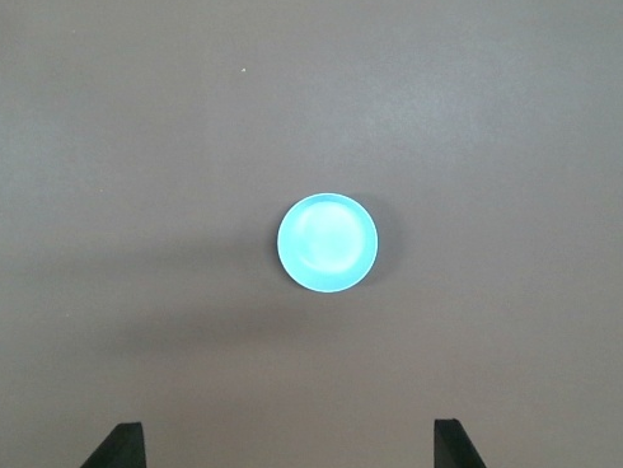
So how far away from us is the spot at pixel [607, 268] in this picture in millimetres?
around 615 millimeters
distance from camera to the spot at pixel [604, 313] in millimetres?
around 624 millimeters
Estimate the camera's range to the spot at pixel [565, 234]. Give it in millimetres.
around 612 millimeters
